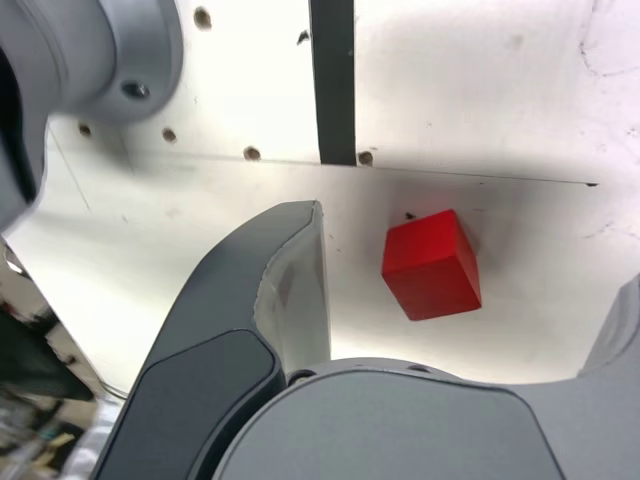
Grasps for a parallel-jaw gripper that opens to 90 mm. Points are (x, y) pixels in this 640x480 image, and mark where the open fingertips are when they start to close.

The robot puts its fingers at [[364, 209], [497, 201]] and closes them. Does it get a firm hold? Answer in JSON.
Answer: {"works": false, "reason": "slips"}

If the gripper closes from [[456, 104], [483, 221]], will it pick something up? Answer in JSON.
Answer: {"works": false, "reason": "finger_hits_object"}

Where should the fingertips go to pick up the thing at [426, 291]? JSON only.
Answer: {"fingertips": [[374, 268], [496, 242]]}

